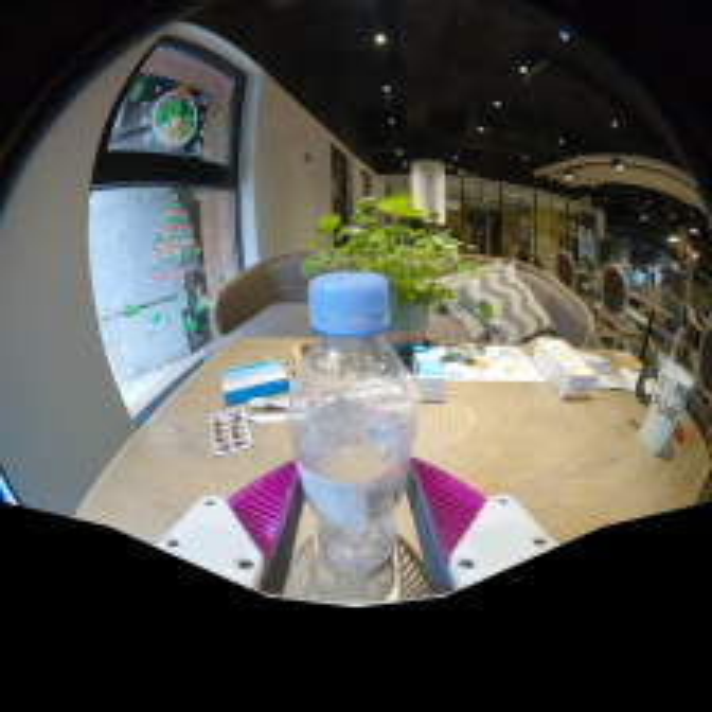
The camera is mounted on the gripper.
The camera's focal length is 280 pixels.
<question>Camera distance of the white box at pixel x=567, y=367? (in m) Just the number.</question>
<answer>0.370</answer>
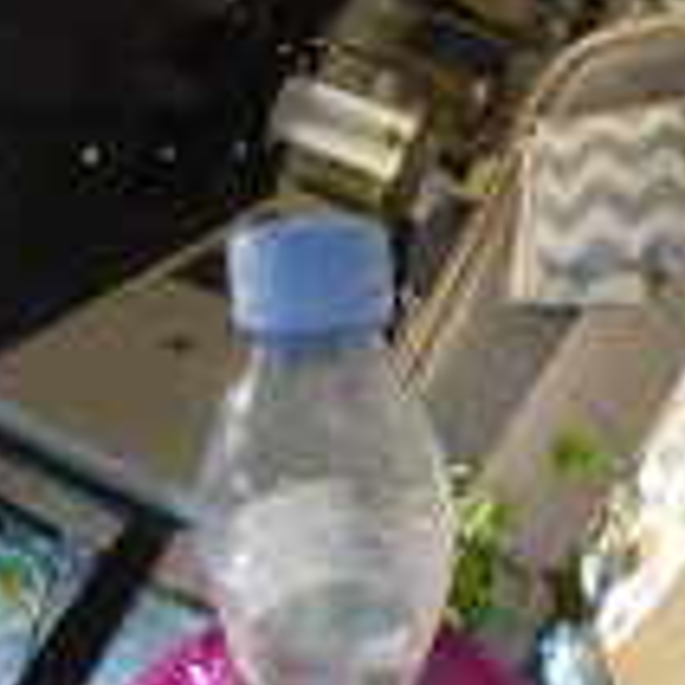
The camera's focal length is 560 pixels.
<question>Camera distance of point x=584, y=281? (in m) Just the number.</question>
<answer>1.207</answer>
